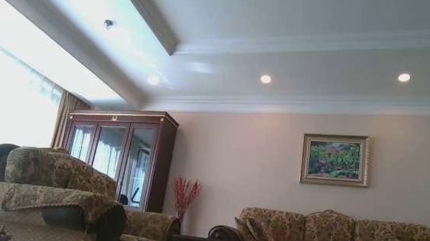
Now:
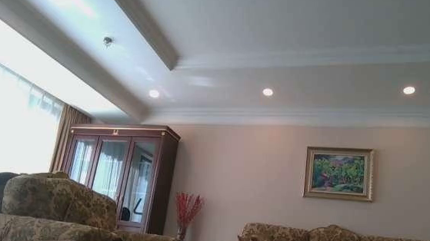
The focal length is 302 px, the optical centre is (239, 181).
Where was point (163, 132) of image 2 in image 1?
[162, 118]
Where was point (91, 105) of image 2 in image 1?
[90, 92]
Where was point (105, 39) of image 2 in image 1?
[106, 22]
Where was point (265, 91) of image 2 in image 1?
[262, 78]
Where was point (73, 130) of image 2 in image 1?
[72, 116]
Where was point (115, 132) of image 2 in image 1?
[114, 118]
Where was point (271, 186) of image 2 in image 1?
[268, 172]
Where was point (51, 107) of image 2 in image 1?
[50, 93]
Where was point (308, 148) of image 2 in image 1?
[305, 135]
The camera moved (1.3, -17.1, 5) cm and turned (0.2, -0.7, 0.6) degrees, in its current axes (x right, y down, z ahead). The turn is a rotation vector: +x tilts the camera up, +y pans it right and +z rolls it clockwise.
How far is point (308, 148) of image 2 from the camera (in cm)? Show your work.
In image 1: (305, 135)
Lens distortion: small
Corrected for the turn = (305, 135) rotated by (-0.2, 0.7, -0.6) degrees = (308, 135)
Disparity in y = 135 - 148 = -13 px
Pixels from centre = 135 - 181 = -46 px
Depth = (focal length · move down - pixels from centre · move ahead) / disparity = (302 · (-17.1) - (-46) · 5) / (-13) = (-5164.2 - (-230)) / (-13) = -4934.2 / (-13) = 379.6 cm
